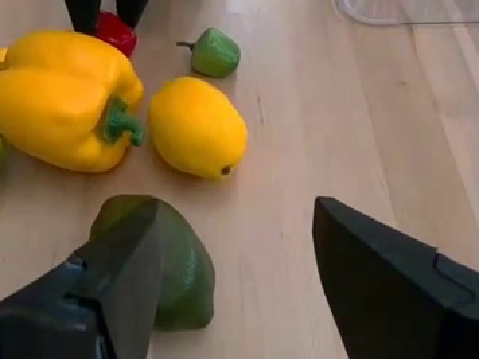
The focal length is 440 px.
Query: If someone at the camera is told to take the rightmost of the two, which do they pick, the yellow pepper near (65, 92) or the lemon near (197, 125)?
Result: The lemon
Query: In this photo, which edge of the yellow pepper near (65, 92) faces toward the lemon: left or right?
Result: Right
